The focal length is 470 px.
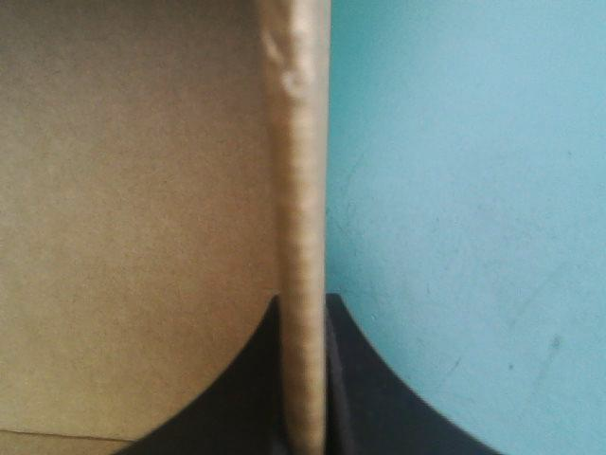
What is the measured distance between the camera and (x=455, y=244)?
0.370 metres

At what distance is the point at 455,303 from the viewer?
35.8 cm

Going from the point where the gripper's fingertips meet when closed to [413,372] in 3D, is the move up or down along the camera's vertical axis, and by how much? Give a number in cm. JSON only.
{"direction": "down", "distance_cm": 9.2}

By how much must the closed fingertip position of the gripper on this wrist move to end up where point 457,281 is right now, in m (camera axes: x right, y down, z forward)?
(0.119, 0.026, 0.240)

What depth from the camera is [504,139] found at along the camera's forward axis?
38.6cm

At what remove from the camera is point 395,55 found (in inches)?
16.42

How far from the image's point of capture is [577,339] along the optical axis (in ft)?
1.124

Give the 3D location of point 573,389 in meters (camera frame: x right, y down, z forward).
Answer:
(0.192, 0.130, 0.334)

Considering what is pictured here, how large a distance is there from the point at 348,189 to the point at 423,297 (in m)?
0.105

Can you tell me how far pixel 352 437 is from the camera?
64mm

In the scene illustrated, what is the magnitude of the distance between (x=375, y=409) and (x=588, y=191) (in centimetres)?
36.8

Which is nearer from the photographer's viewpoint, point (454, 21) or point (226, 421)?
point (226, 421)

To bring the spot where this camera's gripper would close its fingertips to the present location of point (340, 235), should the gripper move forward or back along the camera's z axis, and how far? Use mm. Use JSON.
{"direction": "forward", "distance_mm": 260}

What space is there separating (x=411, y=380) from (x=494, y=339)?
6.9cm

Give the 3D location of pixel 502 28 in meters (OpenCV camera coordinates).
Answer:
(0.175, -0.154, 0.411)

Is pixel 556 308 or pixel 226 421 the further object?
pixel 556 308

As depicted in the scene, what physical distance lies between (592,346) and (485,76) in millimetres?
227

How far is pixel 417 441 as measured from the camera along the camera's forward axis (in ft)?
0.204

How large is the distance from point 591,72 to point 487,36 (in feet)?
0.292

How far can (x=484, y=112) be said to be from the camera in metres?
0.395

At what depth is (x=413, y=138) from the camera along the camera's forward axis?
0.396 metres

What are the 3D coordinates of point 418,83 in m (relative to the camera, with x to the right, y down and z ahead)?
(0.102, -0.106, 0.408)

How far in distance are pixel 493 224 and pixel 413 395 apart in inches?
12.73

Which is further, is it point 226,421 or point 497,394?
point 497,394

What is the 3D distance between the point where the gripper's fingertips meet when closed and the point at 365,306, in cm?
25.3
